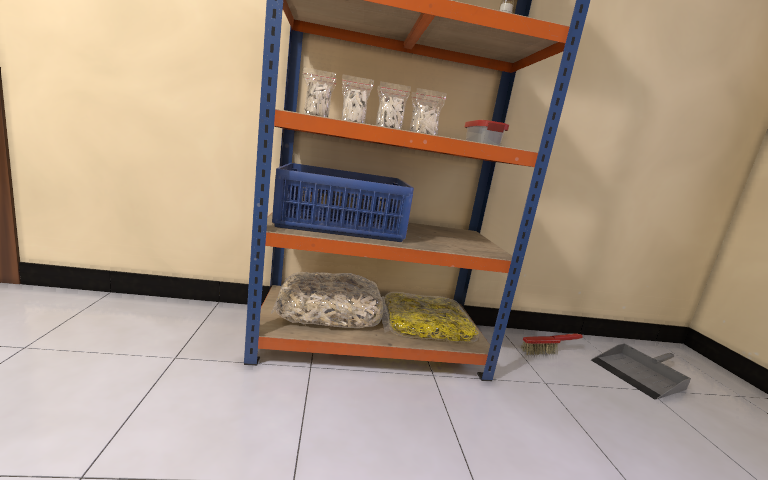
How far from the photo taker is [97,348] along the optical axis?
3.500 feet

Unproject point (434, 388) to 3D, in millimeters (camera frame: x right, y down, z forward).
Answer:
(157, 462, 1125)

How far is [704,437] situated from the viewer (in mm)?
1092

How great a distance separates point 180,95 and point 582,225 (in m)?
1.641

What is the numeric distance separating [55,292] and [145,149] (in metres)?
0.635

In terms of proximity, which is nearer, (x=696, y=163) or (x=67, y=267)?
(x=67, y=267)

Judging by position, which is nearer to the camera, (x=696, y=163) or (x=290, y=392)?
(x=290, y=392)

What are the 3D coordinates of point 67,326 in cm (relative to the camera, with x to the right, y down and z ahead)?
(-100.6, 27.5, 114.8)

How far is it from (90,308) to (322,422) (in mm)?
966

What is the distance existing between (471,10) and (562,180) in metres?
0.837

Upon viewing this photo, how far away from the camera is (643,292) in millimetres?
1664

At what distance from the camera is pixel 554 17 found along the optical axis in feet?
4.315

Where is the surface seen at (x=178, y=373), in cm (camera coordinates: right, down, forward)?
(-57.8, 37.5, 101.6)

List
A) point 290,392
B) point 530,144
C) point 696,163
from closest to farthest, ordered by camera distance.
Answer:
point 290,392, point 530,144, point 696,163

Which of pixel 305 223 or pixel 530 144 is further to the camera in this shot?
pixel 530 144

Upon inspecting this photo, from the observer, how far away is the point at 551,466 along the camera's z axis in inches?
35.22

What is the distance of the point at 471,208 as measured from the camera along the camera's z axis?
147.1 centimetres

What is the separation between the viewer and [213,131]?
129.5 cm

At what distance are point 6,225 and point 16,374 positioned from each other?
682mm

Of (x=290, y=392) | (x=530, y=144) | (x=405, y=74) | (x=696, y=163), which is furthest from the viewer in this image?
(x=696, y=163)

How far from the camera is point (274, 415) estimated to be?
3.015 feet

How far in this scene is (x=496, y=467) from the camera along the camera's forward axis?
0.866m

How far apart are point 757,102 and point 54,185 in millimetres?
2737
